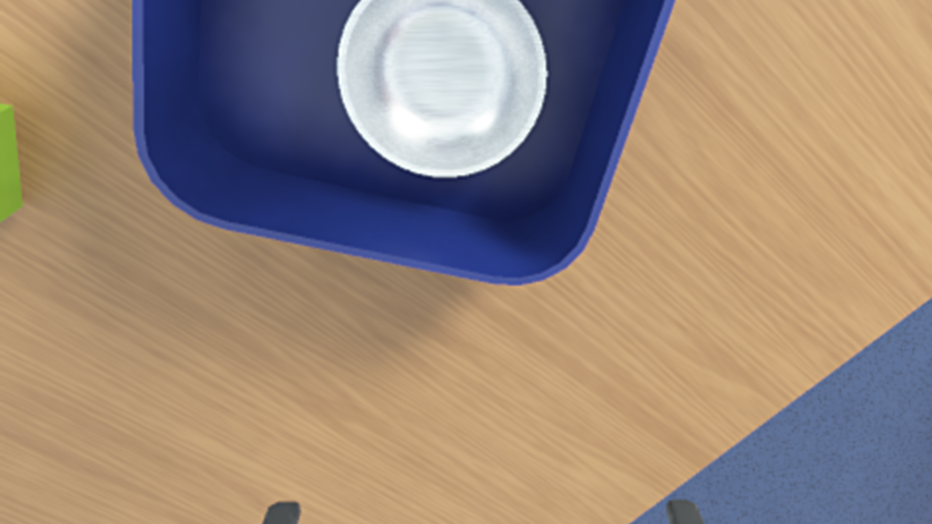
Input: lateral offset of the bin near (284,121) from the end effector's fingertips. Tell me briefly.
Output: About 9.5 centimeters left, I think.
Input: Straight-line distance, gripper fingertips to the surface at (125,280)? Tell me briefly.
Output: Estimated at 31.5 centimeters.
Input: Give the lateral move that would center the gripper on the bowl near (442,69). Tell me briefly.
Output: 2.0 centimeters left.
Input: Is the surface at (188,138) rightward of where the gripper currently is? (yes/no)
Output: no
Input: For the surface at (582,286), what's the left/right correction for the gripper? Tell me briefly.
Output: Should be 5.2 centimeters right.
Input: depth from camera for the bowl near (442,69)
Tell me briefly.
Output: Somewhere near 31.6 centimeters.
